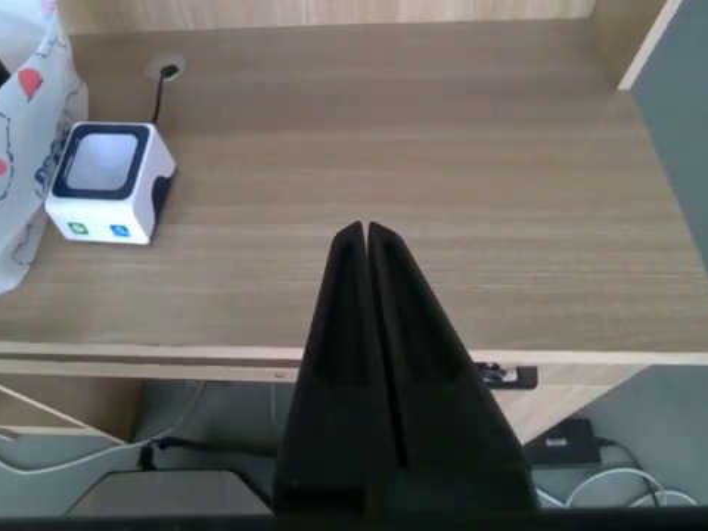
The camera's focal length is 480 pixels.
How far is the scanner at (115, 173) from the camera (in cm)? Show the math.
Real size ≈ 12.9 cm
Edge pixels: (91, 241), (134, 123)
Apparent size = sqrt((134 - 91)^2 + (241 - 123)^2) = 126 px
Distance = focal length * real size / apparent size = 480 * 12.9 / 126 = 49.1 cm
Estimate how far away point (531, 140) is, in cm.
54.8
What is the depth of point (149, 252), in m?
0.487
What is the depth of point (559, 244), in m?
0.476
